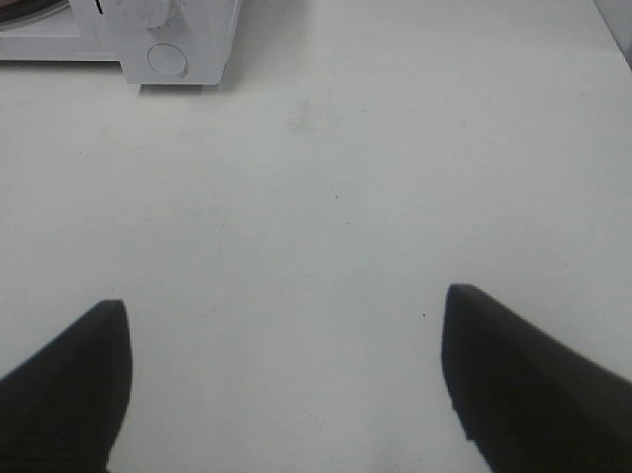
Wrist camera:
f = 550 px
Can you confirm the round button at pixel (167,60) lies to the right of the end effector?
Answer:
Nope
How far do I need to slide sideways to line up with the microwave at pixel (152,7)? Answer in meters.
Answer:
About 0.093 m left.
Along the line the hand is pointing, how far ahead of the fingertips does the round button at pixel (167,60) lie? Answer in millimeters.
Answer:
Around 419 mm to go.
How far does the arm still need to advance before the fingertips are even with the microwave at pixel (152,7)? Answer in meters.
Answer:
0.374 m from the fingertips.
